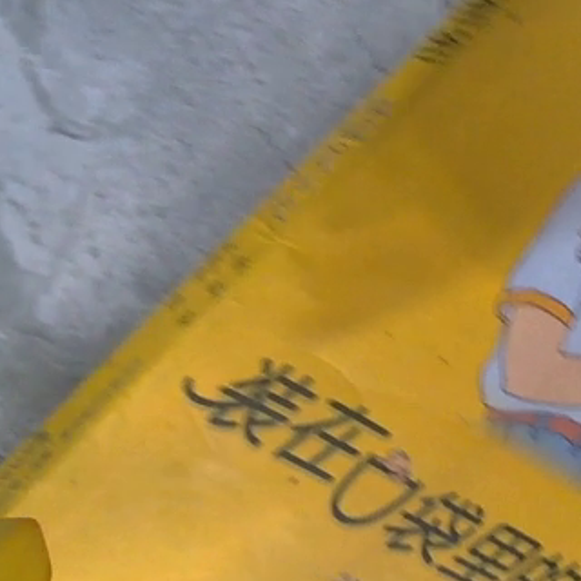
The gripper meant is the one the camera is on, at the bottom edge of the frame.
Pointing the fingers straight at the yellow picture book at (465, 398) calls for a shift of 2.2 cm right and 0.0 cm up.
Along the tool axis, the yellow picture book at (465, 398) sits beyond the tool tip by 3.6 cm.
